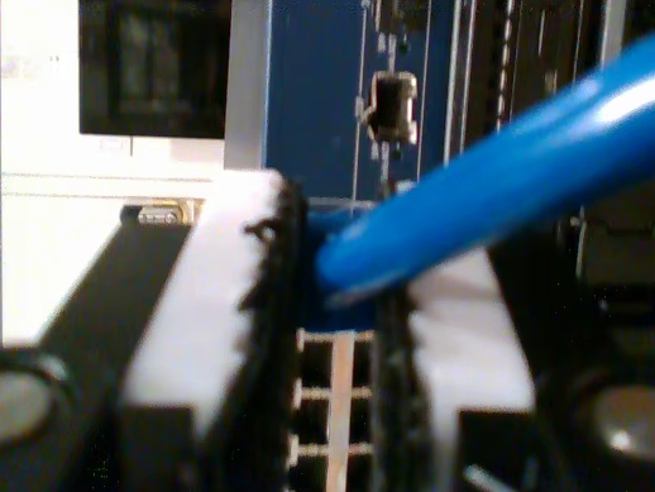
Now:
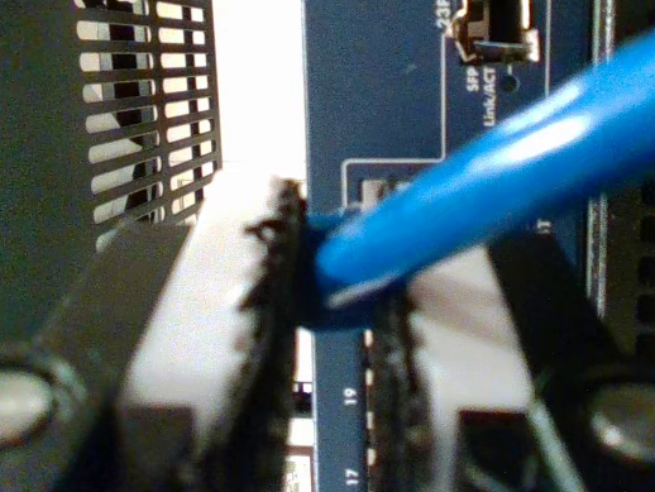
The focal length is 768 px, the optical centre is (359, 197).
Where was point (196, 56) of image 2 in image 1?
out of view
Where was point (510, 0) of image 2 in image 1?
[399, 104]
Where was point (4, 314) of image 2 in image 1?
out of view
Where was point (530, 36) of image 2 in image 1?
[411, 125]
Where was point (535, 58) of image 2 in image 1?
[413, 139]
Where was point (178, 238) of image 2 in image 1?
on the gripper
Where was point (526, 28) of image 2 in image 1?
[409, 121]
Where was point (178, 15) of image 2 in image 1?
out of view
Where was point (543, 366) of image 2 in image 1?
on the gripper
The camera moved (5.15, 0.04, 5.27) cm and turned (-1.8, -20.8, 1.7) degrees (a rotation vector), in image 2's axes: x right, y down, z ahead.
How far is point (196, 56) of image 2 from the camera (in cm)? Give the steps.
Same point in image 1: out of view, so can't triangulate
Depth by eye ≈ 50.9 cm
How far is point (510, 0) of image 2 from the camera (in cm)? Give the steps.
Same point in image 1: (399, 104)
Lens distortion: small
With the camera's turn undone = (399, 104) rotated by (1.8, 20.8, -1.7) degrees = (695, 64)
Shift in x = 695 - 510 = 185 px
Pixels from centre = 695 - 359 = 336 px
Depth = (focal length * move right - pixels from centre * move ahead) / shift = (768 * 5.15 - 336 * 5.27) / 185 = (3955.2 - 1770.72) / 185 = 2184.48 / 185 = 11.8 cm
